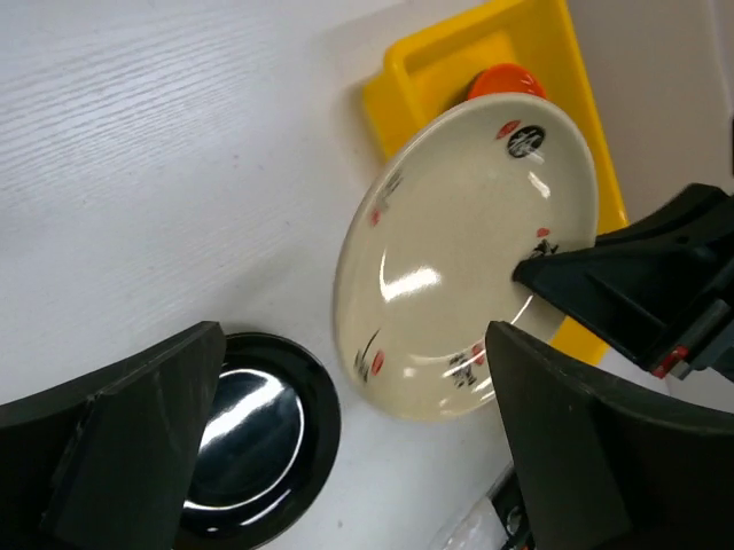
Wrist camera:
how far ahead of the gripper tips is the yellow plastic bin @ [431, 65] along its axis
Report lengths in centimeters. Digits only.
32.8

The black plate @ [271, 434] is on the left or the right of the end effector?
left

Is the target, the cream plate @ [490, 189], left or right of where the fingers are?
right

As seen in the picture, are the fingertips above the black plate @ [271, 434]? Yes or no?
yes

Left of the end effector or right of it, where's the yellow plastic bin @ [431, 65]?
right

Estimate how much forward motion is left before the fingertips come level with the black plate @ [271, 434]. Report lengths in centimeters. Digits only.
3.5

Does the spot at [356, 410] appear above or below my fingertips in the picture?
below

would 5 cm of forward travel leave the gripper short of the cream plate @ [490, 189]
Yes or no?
yes

